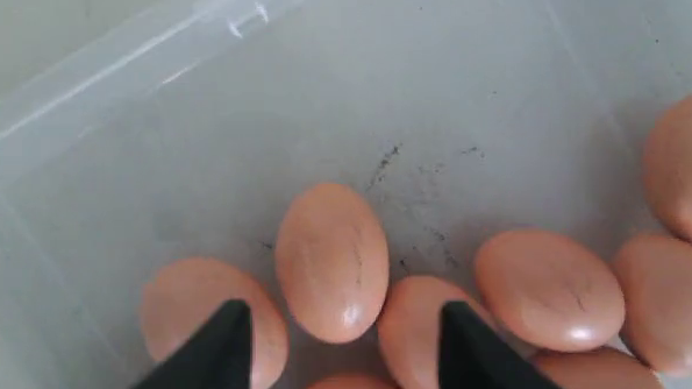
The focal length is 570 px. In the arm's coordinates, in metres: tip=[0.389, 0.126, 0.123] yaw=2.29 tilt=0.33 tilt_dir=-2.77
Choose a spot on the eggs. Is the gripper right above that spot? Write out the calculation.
Eggs: at (333, 263)
Spot straight below the gripper: (323, 270)
Offset right in the image ~ 0.003 m
Offset up in the image ~ 0.002 m
Image right, in the arm's axes = (cos(yaw), sin(yaw)) = (cos(2.29), sin(2.29)) = (-0.659, 0.752)
Image up, in the arm's axes = (-sin(yaw), cos(yaw)) = (-0.752, -0.659)
Move = offset right * image right + offset up * image up = 0.003 * (-0.659, 0.752) + 0.002 * (-0.752, -0.659) = (-0.003, 0.001) m
Target = tip + move = (0.389, 0.126) + (-0.003, 0.001) = (0.386, 0.127) m
Length of the move = sqrt((-0.003)**2 + 0.001**2) = 0.003 m
Lined up (within 0.02 m)? 0.003 < 0.02, so yes
